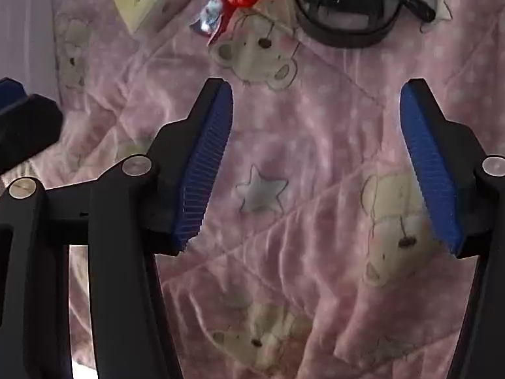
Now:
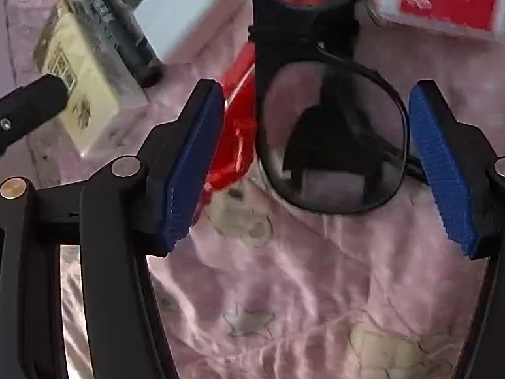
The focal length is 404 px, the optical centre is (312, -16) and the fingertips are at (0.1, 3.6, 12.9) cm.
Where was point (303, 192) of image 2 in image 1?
[324, 17]
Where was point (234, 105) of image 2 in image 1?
out of view
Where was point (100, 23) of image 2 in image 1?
out of view
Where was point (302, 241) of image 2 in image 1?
[323, 79]
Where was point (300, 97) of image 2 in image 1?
out of view
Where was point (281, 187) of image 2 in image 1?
[306, 11]
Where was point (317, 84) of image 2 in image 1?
out of view
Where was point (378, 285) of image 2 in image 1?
[391, 121]
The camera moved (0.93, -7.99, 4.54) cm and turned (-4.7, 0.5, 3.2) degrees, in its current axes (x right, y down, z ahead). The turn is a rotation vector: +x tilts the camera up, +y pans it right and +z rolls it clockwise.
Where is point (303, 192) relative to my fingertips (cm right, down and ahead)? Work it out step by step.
Match in image 1: (324, 17)
Lens distortion: too large to triangulate
Estimated depth ≈ 13.0 cm
Right of the camera ≈ -0.3 cm
Down from the camera ≈ 7.4 cm
From the fingertips = (right, down, depth) − fingertips = (-0.3, 7.4, 13.0) − (0.1, 3.6, 12.9) = (-0.4, 3.8, 0.1) cm
If I closed now, would that point be between the fingertips? no
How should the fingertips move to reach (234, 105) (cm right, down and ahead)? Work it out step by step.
Match in image 1: out of view, so can't triangulate
Estimated depth ≈ 13.0 cm
Right of the camera ≈ -2.6 cm
Down from the camera ≈ 4.1 cm
From the fingertips = (right, down, depth) − fingertips = (-2.6, 4.1, 13.0) − (0.1, 3.6, 12.9) = (-2.7, 0.5, 0.1) cm
If I closed now, would that point be between the fingertips? maybe
